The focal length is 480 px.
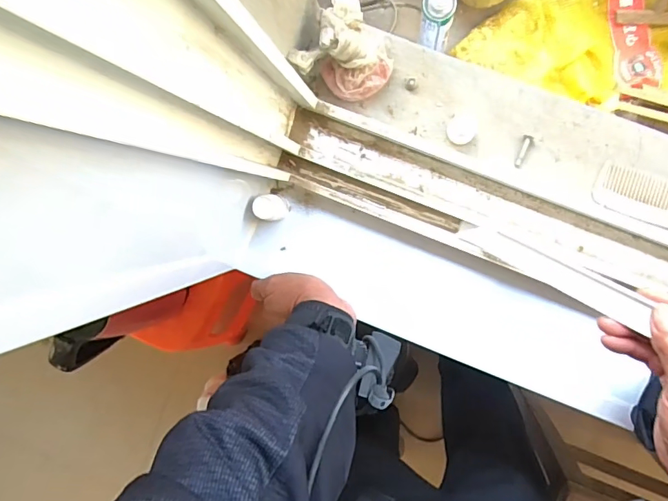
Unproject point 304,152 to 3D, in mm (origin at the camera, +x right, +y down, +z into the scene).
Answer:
(-29, -100, 486)

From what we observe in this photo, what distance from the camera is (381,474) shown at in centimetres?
66.1

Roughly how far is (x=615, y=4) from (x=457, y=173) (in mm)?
1059

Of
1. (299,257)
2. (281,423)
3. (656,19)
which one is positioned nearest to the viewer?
(281,423)

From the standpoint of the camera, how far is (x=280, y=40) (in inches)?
17.03

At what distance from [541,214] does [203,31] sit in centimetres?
36.1

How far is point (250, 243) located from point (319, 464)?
0.852ft

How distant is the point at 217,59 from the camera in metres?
0.30

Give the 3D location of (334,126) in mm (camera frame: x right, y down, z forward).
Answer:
(1, -131, 501)

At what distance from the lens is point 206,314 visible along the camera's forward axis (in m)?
1.04

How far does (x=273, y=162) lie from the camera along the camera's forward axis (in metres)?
0.49

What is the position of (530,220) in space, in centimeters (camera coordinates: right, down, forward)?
(20.2, -3.1, 47.4)

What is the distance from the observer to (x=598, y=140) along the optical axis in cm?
47.5

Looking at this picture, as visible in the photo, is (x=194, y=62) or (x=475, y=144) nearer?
(x=194, y=62)

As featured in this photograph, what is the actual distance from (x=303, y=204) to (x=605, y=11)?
113.2cm

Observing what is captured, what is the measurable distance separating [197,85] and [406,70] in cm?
27.7

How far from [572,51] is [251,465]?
1230 millimetres

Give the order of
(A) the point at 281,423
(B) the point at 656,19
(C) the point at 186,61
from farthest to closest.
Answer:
(B) the point at 656,19 > (A) the point at 281,423 > (C) the point at 186,61

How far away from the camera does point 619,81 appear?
1133mm

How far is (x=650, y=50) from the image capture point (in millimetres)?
1171

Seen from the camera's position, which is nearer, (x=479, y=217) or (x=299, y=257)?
(x=479, y=217)

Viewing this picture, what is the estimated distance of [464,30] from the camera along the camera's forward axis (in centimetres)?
121.2

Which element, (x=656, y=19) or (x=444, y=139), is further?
(x=656, y=19)
